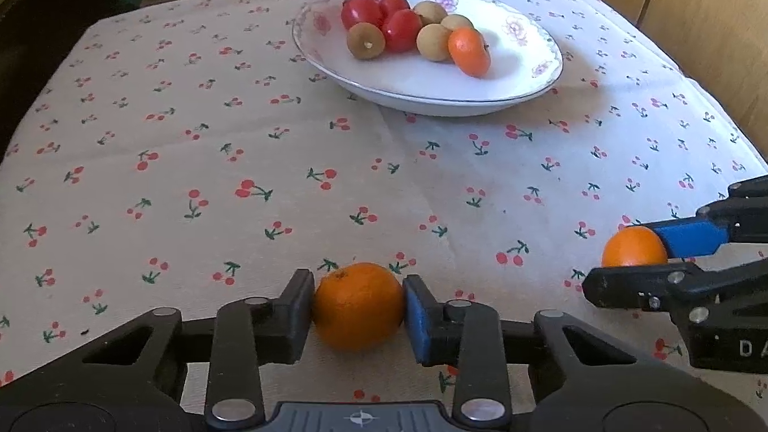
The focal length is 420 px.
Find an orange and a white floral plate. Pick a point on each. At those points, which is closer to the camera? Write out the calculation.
Orange: pixel (357, 306), depth ≈ 12.9 cm
White floral plate: pixel (526, 59), depth ≈ 27.7 cm
Compare the depths: 12.9 < 27.7
Closer: orange
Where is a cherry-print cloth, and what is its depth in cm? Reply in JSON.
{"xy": [184, 164], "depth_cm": 21.4}
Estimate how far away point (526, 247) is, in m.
0.19
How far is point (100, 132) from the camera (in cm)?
22.8
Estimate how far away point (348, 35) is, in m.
0.27
